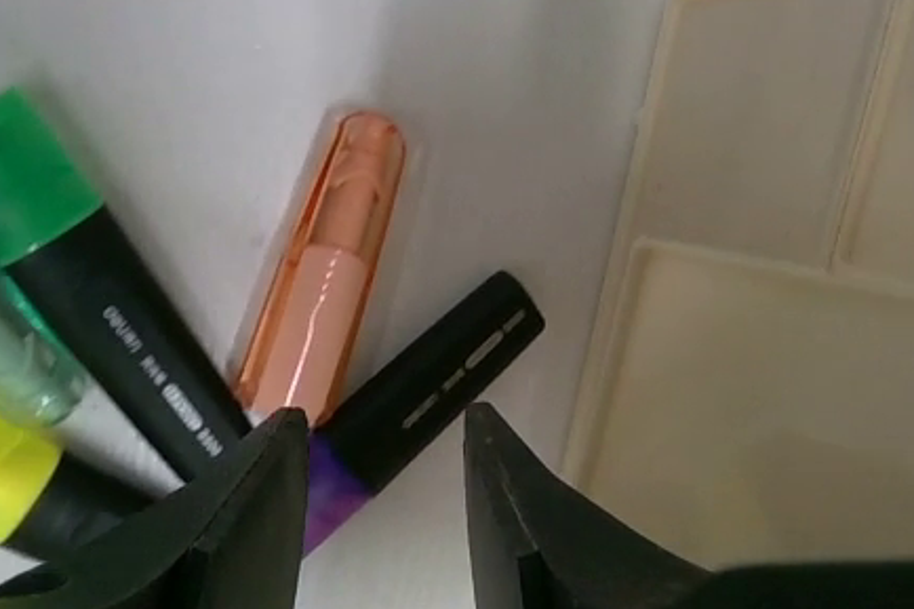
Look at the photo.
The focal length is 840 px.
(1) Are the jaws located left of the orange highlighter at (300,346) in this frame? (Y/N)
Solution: N
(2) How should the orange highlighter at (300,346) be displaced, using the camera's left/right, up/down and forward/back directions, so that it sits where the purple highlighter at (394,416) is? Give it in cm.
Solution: right: 2.4 centimetres, then down: 2.0 centimetres, then forward: 1.4 centimetres
